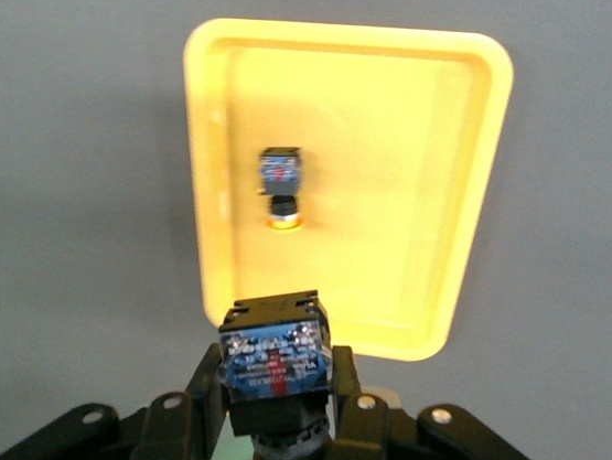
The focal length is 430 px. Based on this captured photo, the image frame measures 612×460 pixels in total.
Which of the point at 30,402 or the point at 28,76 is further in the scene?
the point at 30,402

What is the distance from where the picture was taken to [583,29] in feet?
1.098

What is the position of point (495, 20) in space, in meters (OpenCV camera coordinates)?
(0.153, -0.169, 0.341)

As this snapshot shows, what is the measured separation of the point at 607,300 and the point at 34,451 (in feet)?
1.666

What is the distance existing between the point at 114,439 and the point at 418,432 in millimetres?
78

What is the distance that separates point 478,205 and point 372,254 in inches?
4.69

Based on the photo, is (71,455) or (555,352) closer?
(71,455)

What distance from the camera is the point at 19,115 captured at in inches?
17.42

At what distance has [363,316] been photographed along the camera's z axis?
1.623 ft

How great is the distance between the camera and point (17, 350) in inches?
24.41

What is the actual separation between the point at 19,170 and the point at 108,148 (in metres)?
0.122

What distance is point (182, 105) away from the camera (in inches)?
16.21

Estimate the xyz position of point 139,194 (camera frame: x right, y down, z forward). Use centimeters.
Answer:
(-18.3, -3.9, 46.6)

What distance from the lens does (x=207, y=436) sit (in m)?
0.127

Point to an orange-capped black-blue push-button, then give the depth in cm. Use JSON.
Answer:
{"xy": [274, 356], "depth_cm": 14.2}

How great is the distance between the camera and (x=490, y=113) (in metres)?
0.349

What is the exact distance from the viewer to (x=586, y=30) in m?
0.335

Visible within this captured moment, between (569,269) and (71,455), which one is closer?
(71,455)
